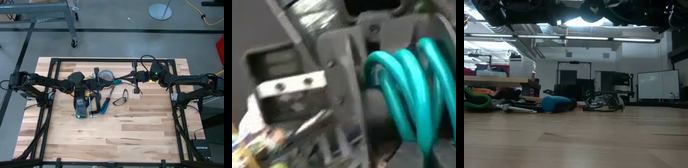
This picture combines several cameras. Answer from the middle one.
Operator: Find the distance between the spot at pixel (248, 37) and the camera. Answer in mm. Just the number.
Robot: 3696
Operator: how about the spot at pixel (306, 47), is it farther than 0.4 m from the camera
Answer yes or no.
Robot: No.
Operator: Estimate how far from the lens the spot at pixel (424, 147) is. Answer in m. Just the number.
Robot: 0.097
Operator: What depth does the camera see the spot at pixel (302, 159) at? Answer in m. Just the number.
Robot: 3.720
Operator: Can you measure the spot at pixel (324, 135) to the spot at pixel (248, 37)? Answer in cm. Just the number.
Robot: 140.7
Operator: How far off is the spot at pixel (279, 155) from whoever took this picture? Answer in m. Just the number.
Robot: 2.135
